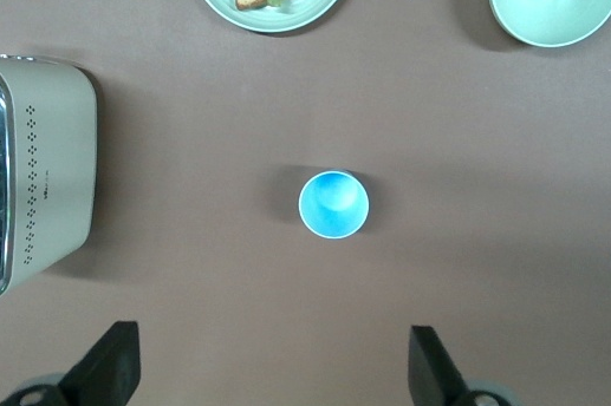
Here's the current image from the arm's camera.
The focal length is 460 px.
Operator: To decrease the gap between the sky-blue cup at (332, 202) and the toaster by moving only the sky-blue cup, do I sweep it left or right in the image?
Robot: left
Operator: Viewing this image upside down (turned, not mirrored), which side of the toaster is the sky-blue cup on, left or right?
Robot: left
